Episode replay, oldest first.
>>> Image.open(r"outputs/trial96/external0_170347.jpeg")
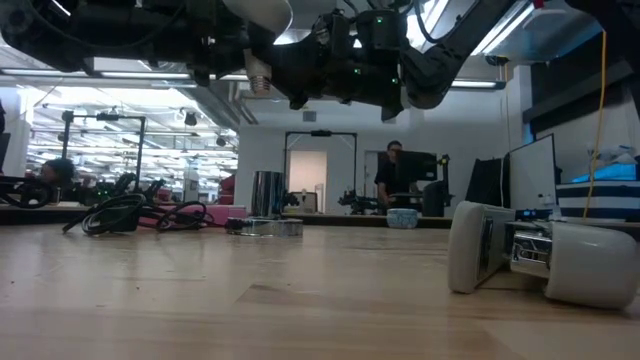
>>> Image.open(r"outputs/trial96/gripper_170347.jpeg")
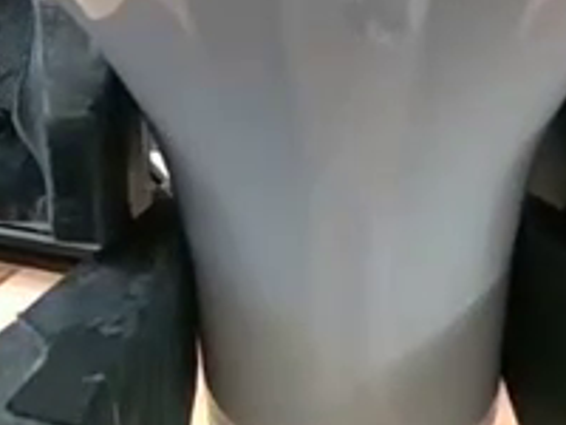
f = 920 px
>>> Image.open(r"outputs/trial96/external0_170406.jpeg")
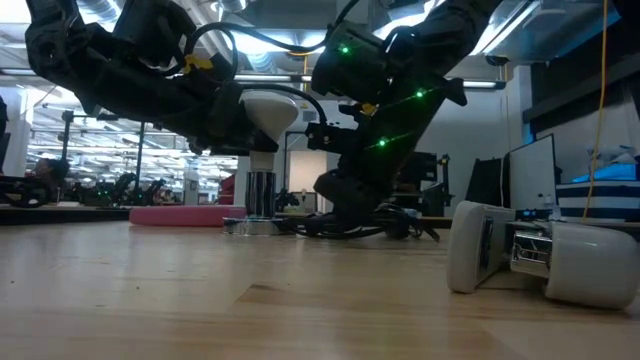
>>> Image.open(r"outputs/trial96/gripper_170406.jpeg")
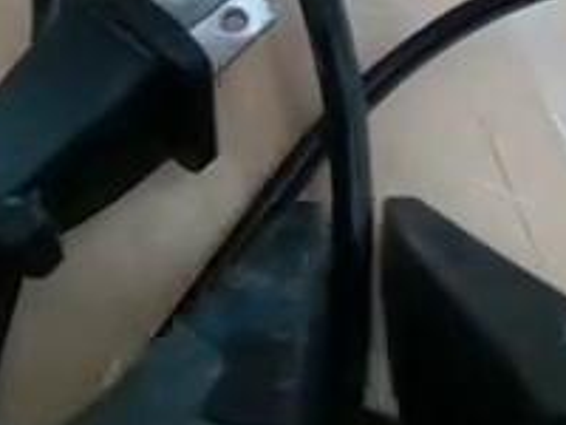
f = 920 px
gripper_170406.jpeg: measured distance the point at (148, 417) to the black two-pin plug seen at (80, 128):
0.030 m
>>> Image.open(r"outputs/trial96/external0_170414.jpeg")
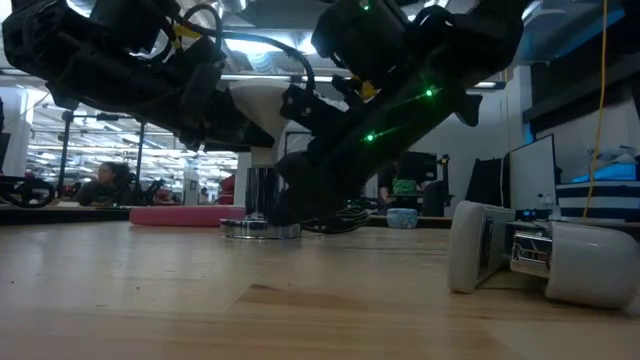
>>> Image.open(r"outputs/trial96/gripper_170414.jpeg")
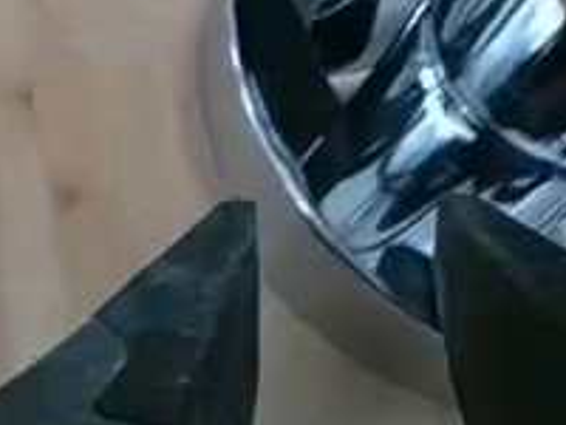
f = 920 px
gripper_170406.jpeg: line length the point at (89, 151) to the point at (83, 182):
0.004 m
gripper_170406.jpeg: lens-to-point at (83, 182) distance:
0.088 m
